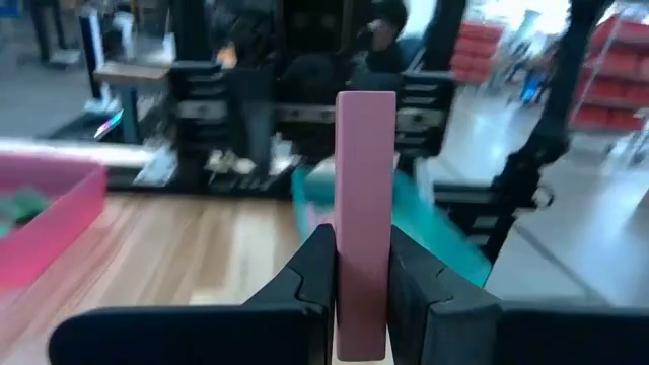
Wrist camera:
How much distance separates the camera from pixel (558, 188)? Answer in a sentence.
Pixel (558, 188) is at a depth of 321.3 cm.
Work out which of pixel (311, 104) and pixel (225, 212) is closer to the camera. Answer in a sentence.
Comparing pixel (311, 104) with pixel (225, 212), the nearer to the camera is pixel (311, 104).
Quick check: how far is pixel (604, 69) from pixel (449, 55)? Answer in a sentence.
Measured point to point, pixel (604, 69) and pixel (449, 55) are 441.6 cm apart.
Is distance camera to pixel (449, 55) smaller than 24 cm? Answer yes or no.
No
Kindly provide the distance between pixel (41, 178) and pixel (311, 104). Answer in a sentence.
A string stretched from pixel (41, 178) to pixel (311, 104) would measure 47.2 cm.
